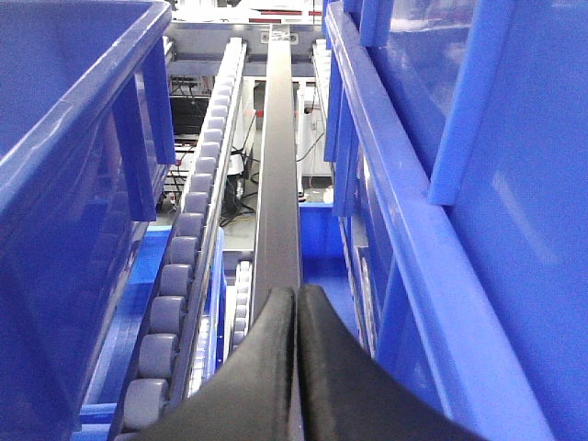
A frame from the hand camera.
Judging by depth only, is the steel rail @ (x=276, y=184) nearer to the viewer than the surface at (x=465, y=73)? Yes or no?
No

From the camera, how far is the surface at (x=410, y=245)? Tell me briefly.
The estimated depth of the surface at (x=410, y=245) from the camera is 15.1 cm.

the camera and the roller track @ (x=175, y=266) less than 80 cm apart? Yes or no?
Yes

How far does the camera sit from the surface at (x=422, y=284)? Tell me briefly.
The surface at (x=422, y=284) has a depth from the camera of 13.7 cm.

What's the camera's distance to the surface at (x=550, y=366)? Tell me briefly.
From where the picture was taken, the surface at (x=550, y=366) is about 10.7 cm away.

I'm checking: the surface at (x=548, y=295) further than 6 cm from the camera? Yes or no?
Yes

